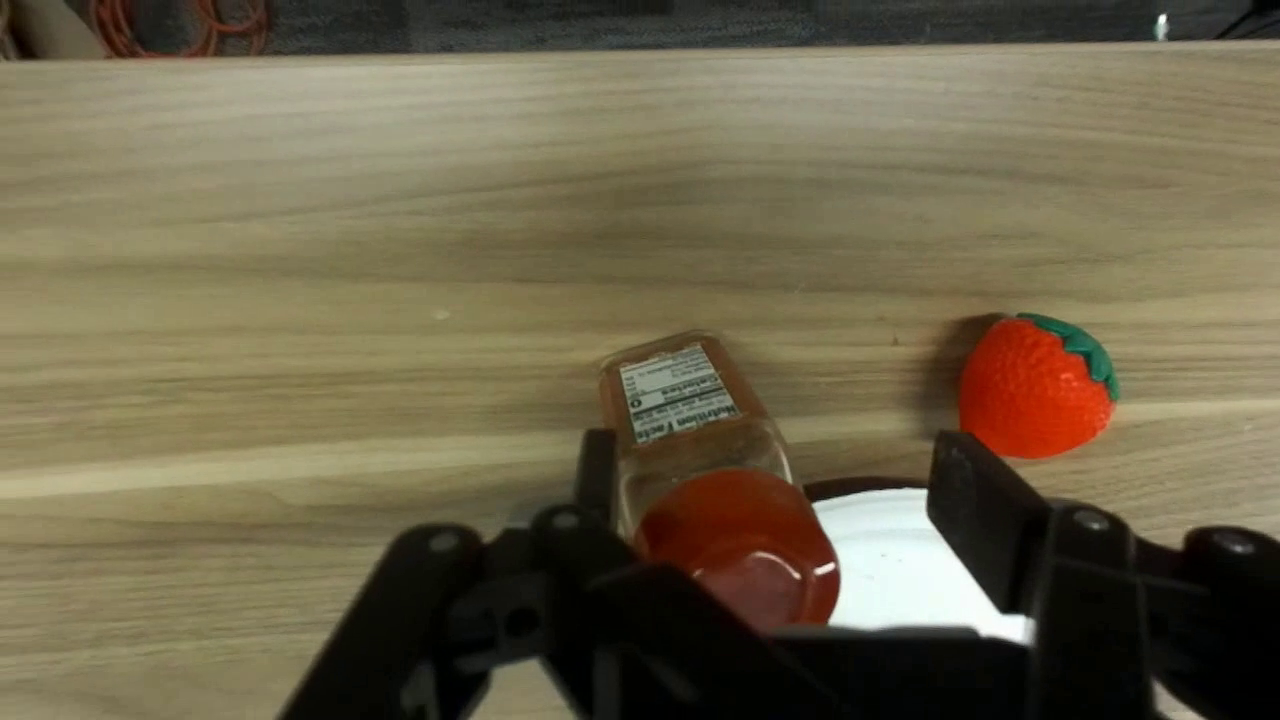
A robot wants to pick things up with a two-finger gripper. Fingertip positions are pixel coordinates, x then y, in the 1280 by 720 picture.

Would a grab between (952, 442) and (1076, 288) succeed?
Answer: Yes

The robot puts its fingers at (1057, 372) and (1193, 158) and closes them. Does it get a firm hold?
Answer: No

